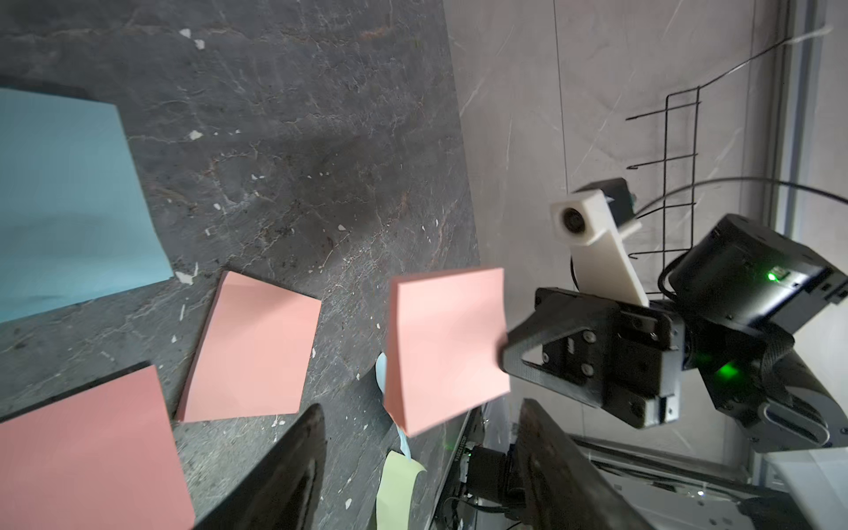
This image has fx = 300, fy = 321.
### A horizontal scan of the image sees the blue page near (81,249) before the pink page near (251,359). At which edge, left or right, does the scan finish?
right

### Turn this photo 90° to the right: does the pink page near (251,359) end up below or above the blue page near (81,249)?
below

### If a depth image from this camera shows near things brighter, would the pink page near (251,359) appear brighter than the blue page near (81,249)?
no

